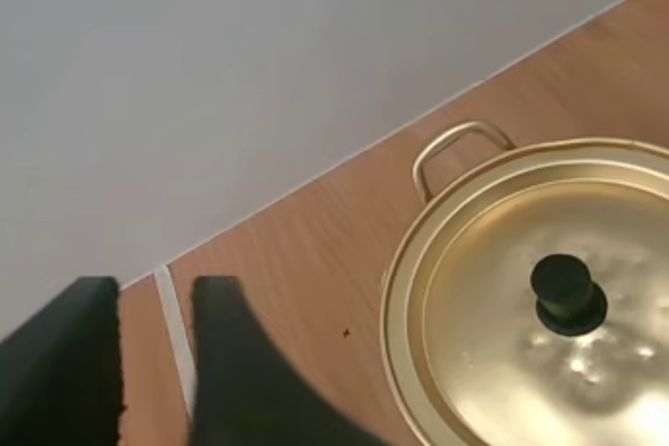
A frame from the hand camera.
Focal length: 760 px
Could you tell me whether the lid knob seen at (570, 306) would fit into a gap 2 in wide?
yes

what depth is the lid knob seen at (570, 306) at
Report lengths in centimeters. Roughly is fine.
30 cm

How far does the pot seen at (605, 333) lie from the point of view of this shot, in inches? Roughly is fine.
12 in

